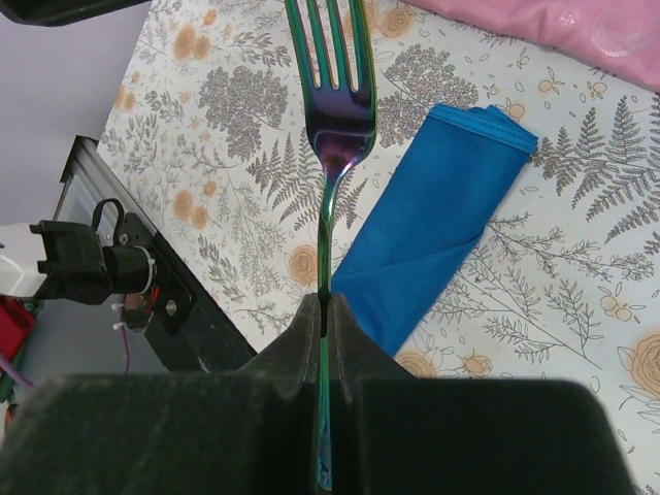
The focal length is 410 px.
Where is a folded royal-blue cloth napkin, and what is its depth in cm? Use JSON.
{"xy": [438, 222], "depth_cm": 30.9}
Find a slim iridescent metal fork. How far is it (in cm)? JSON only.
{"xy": [335, 124], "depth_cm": 11.8}
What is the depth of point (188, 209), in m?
0.52
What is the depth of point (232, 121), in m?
0.48
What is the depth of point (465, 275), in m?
0.32
